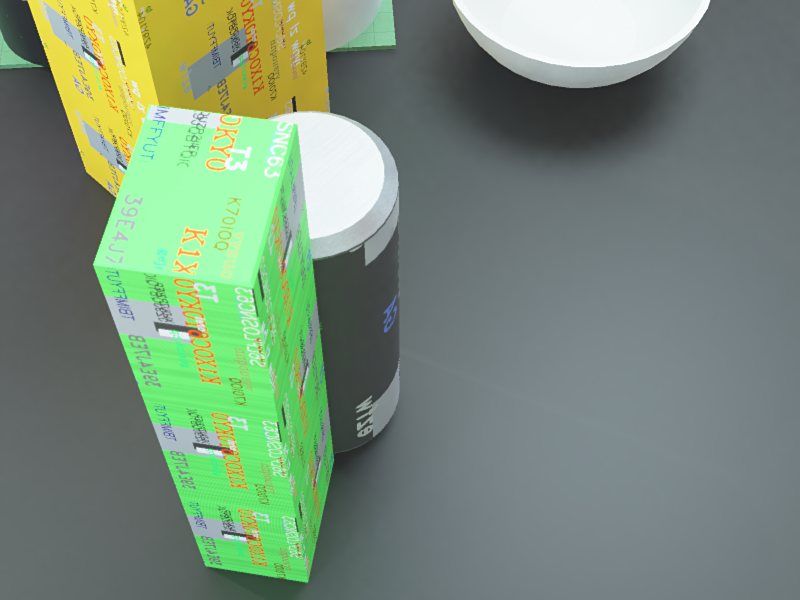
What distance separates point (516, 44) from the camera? 0.563 metres
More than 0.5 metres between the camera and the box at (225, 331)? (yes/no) No
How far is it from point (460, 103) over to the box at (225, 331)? 0.279 metres
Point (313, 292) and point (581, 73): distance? 0.201 metres
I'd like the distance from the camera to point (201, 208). 0.287 metres
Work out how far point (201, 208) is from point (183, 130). 0.023 metres
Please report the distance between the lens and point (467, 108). 0.549 metres
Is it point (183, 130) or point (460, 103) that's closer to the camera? Point (183, 130)
